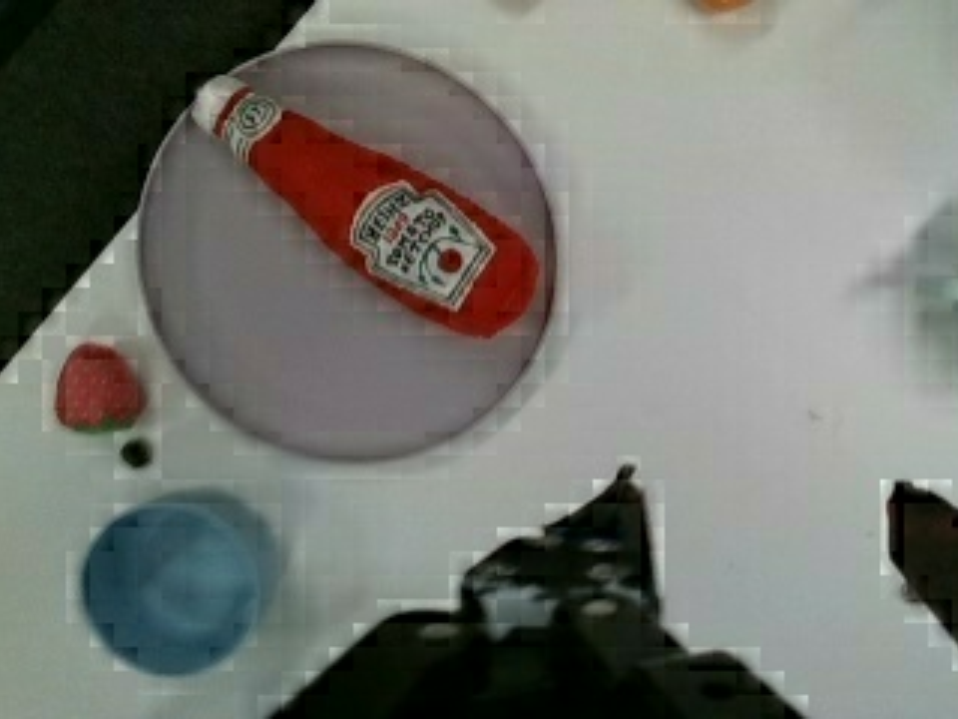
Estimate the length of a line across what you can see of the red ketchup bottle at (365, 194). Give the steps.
True span ≈ 6.4 cm
Endpoints: (330, 248), (391, 156)
Span in pixels = √((391 - 330)² + (248 - 156)²) = 110 px
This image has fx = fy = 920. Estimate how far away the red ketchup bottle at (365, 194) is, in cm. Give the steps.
Distance = focal length · true span / span in pixels = 920 · 6.4 / 110 = 53.5 cm
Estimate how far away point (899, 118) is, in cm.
58.8
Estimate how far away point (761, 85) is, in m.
0.587
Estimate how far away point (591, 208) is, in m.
0.581
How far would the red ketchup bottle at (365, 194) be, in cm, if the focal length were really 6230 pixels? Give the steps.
Distance = focal length · true span / span in pixels = 6230 · 6.4 / 110 = 362.5 cm
